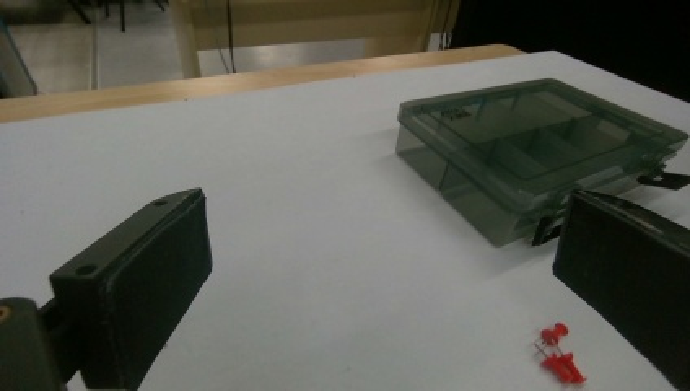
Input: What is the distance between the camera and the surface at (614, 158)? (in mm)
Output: approx. 254 millimeters
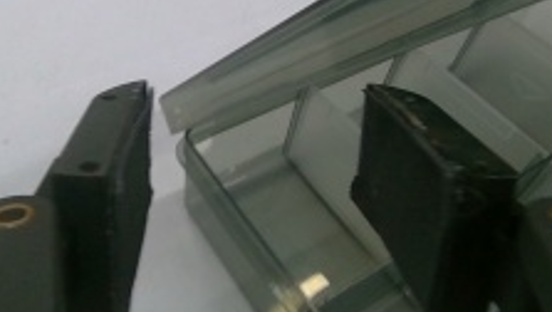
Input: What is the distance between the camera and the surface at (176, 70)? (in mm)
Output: approx. 238 millimeters
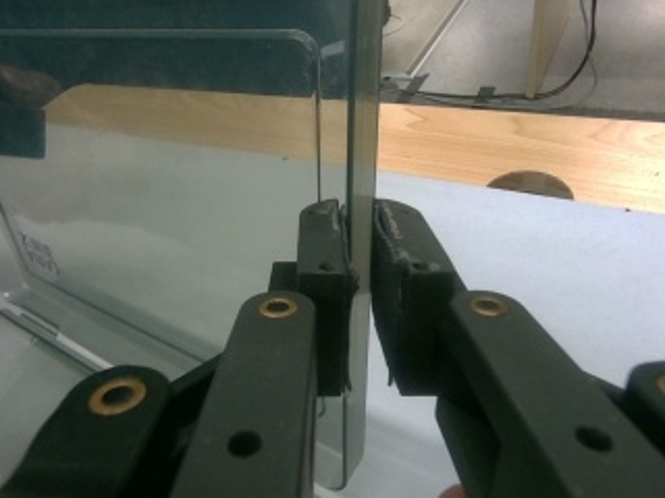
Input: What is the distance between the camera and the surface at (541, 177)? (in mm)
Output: approx. 275 millimeters
